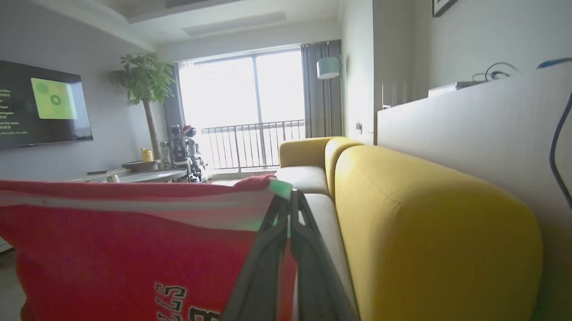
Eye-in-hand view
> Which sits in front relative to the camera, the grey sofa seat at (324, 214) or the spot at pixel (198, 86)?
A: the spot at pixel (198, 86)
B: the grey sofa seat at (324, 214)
B
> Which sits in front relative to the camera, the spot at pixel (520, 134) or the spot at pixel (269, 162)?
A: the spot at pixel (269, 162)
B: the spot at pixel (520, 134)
B
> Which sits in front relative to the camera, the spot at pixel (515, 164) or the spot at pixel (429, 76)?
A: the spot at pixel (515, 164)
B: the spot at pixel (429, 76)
A
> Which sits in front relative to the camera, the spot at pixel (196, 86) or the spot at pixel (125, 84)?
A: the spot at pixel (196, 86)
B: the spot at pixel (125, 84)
B
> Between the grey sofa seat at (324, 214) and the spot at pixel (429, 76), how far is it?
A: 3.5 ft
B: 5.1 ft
A
